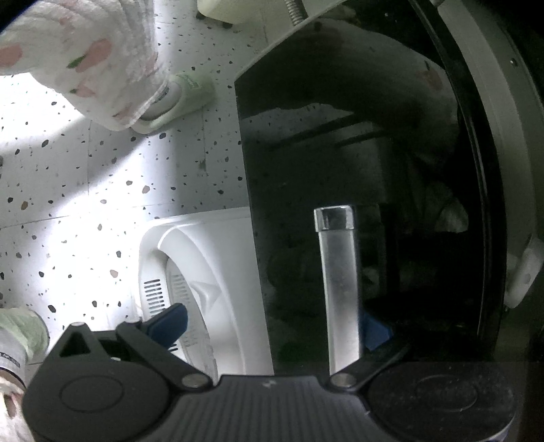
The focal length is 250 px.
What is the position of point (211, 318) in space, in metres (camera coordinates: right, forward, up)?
(-0.065, 0.275, -0.079)

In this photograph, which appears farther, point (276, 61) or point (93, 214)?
point (93, 214)

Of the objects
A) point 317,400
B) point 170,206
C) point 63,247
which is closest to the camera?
point 317,400

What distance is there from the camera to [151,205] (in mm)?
528

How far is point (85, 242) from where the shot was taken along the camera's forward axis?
1.414ft

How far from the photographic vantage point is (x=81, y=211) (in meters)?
0.424

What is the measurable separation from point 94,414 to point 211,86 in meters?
0.750

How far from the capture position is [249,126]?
0.654 feet

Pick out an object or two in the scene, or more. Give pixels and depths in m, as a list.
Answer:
- handle (338, 285): 0.112 m
- speckled floor (85, 187): 0.427 m

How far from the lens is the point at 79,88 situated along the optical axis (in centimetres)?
19.5

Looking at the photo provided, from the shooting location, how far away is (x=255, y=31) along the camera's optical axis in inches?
27.45

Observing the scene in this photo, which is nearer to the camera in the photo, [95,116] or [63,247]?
[95,116]

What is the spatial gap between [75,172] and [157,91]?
0.248m

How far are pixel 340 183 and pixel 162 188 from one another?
0.509 metres

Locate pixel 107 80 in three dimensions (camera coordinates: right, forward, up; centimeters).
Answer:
(-20.3, 21.6, 21.0)

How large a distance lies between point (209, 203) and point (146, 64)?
39.1 cm

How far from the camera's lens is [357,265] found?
110 mm

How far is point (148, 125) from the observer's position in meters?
0.490
